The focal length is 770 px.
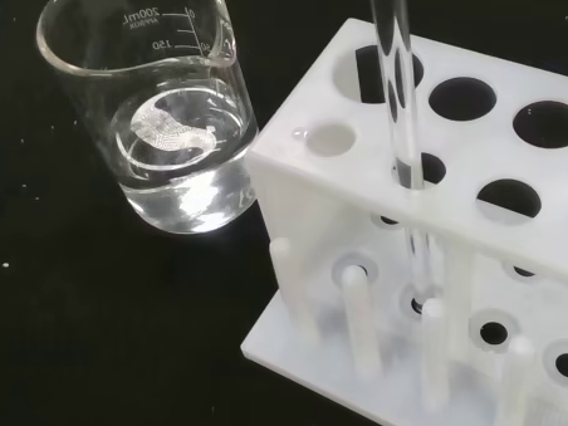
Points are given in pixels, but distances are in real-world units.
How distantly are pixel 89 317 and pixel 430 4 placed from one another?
23.3 cm

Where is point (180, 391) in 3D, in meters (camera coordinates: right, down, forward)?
(-0.039, 0.068, 0.296)

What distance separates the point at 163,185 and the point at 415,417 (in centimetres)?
13.3

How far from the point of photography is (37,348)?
31.8 centimetres

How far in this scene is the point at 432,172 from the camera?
0.233 m

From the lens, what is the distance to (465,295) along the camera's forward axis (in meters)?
0.238

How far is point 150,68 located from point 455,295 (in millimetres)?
125

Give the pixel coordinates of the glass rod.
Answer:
(397,84)

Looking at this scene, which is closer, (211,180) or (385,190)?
(385,190)

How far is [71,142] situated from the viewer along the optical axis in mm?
384

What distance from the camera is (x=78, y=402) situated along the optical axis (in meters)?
0.301

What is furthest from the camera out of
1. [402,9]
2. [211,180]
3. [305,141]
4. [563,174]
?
[211,180]

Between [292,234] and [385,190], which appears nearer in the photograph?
[385,190]

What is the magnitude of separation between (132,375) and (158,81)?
0.115m

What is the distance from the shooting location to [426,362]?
0.243 metres

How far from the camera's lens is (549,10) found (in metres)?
0.383

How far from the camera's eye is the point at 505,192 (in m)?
0.225

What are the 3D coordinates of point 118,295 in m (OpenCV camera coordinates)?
(-0.068, 0.034, 0.326)
